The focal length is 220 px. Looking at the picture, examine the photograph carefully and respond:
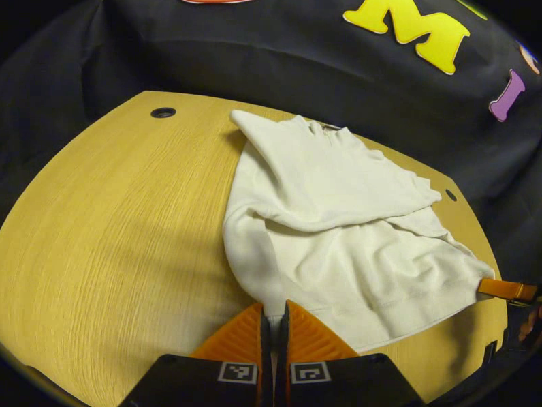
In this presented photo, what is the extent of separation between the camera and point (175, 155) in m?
0.297

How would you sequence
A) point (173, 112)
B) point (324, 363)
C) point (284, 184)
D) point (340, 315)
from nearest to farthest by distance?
point (324, 363)
point (340, 315)
point (284, 184)
point (173, 112)

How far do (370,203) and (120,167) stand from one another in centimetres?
37.4

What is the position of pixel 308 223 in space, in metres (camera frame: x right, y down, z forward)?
(0.042, 0.025, 0.238)

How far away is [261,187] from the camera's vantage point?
274 mm

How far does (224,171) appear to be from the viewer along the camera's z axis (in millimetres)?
296

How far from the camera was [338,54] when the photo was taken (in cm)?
37.0

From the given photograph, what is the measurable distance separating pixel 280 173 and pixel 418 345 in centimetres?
31.1

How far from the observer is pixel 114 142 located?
0.285m

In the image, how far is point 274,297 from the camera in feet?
0.479

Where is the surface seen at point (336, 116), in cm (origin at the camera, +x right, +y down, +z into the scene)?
(17.0, -26.3, 51.4)

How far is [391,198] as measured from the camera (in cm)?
33.3

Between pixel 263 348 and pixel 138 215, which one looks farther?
pixel 138 215

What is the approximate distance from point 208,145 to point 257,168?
0.102 meters

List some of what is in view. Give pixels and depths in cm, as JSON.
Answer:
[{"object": "white sweatshirt", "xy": [336, 231], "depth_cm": 24.8}, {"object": "wooden table", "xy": [117, 224], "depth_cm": 19.6}]

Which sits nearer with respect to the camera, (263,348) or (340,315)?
(263,348)

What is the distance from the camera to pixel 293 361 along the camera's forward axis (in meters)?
0.073

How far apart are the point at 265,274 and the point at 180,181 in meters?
0.178
